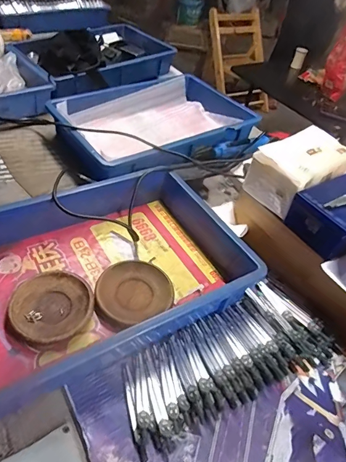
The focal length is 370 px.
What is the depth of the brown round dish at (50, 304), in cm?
52.0
